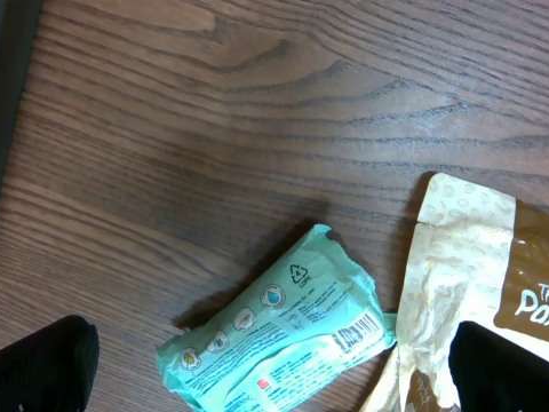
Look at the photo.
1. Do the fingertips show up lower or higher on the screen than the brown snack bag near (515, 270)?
lower
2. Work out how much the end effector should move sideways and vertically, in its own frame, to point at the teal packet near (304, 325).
1.9 cm to the right and 7.0 cm down
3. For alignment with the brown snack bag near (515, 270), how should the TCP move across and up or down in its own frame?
11.6 cm to the right and 3.1 cm down
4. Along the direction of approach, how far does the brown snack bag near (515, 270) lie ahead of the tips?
7.2 cm
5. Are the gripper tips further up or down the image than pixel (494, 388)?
up
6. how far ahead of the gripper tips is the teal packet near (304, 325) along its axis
7.7 cm
